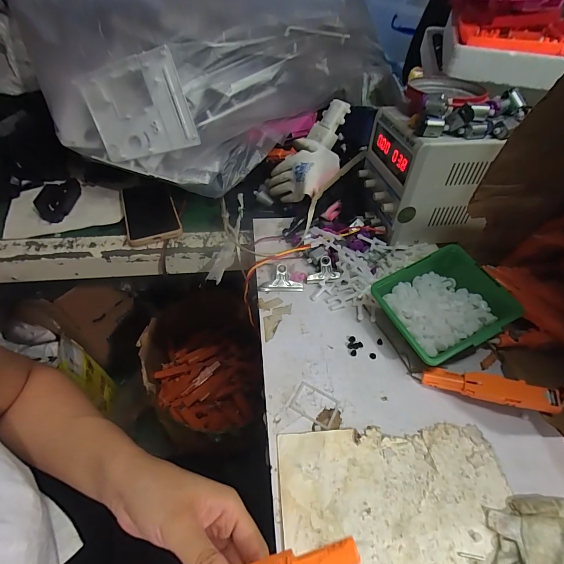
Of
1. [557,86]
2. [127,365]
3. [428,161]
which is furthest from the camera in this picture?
[127,365]

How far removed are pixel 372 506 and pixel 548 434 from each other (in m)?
0.197

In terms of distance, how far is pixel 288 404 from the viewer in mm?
342

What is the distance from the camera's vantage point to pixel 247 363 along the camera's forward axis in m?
0.885

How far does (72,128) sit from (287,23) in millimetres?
340

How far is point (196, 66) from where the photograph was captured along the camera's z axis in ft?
1.438

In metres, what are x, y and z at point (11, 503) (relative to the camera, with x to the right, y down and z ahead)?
(-0.177, 0.145, 0.218)

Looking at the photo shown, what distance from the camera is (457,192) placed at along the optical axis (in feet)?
1.356

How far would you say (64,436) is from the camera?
0.934ft

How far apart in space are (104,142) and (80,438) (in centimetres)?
40.1

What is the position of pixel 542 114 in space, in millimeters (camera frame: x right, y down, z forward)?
(233, -150, 298)

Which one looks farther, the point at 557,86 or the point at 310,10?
the point at 310,10

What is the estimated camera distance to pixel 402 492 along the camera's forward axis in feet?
0.977

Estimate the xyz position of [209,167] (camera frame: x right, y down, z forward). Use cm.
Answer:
(-11.4, -17.8, 51.9)

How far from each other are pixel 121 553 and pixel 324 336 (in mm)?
290

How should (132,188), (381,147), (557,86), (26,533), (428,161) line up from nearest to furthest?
(26,533) < (557,86) < (428,161) < (381,147) < (132,188)

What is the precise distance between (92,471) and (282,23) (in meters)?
0.562

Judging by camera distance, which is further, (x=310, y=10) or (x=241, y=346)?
(x=241, y=346)

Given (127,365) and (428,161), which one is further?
(127,365)

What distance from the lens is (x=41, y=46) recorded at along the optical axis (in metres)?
0.444

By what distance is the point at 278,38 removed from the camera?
0.458 m

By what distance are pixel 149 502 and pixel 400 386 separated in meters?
0.258

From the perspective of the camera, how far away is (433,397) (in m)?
0.352
